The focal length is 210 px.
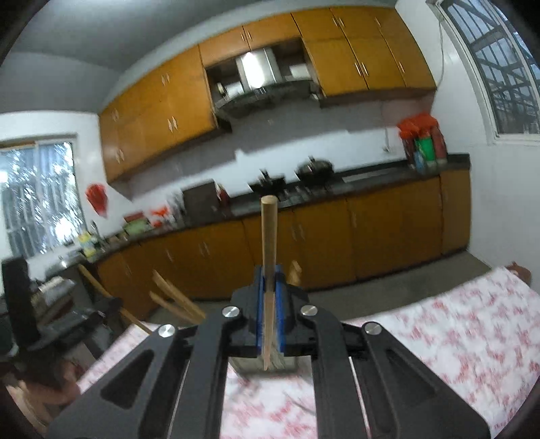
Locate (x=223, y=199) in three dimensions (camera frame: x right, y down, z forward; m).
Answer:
(-0.455, -0.207, 2.054)

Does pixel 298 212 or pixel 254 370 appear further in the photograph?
pixel 298 212

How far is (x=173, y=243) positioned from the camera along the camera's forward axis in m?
1.69

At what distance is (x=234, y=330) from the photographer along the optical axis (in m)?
0.07

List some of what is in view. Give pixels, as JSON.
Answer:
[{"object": "holder", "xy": [263, 366]}]

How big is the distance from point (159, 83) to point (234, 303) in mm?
2296

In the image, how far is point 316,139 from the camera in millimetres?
1807

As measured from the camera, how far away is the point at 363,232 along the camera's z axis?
1377 millimetres

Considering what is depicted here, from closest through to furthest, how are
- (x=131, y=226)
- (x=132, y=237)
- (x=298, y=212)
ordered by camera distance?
(x=298, y=212), (x=132, y=237), (x=131, y=226)

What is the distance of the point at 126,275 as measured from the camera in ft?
5.03

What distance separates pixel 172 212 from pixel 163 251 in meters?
0.58

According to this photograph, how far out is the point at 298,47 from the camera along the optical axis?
55.92 inches

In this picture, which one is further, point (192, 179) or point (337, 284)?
point (192, 179)

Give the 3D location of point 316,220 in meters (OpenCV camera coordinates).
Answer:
(0.331, -0.002, 1.420)

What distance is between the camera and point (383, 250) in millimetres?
1378

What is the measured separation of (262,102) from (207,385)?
1874 millimetres

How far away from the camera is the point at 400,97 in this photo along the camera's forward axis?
1.45 m

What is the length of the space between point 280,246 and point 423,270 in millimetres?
1216
